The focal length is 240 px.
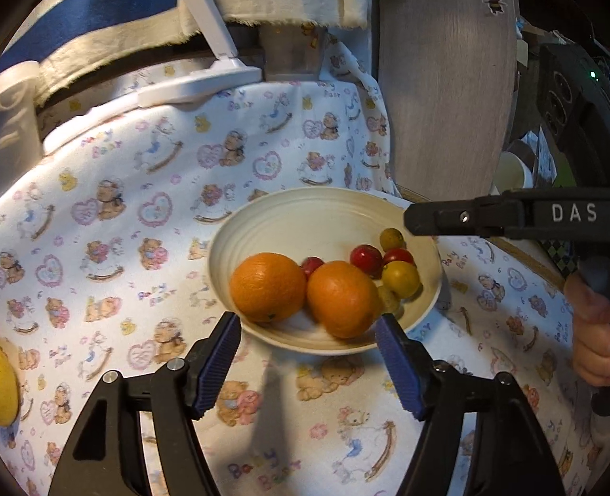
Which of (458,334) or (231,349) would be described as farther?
(458,334)

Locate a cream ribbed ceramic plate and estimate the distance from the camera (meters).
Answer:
(307, 210), 0.261 meters

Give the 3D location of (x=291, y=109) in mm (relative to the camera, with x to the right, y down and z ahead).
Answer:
(-15, -160, 248)

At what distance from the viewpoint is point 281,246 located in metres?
0.23

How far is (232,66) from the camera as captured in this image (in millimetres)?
210

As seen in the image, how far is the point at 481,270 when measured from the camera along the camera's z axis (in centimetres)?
21.8

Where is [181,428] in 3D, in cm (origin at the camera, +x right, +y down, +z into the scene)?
(-3.2, 4.7, 4.4)

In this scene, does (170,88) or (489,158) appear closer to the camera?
(170,88)

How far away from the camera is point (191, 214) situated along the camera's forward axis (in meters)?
0.23

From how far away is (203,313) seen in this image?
175 mm

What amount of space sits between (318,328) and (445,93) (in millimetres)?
322

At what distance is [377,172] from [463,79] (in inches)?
8.15

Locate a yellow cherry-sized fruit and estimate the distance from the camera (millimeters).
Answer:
(401, 278), 165 millimeters

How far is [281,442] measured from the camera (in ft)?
0.35

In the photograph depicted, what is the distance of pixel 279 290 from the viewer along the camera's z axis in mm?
138

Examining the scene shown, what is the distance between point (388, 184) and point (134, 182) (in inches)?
13.48

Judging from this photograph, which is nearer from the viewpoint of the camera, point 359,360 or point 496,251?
point 359,360

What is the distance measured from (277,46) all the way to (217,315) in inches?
11.98

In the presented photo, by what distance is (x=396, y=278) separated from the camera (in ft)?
0.54
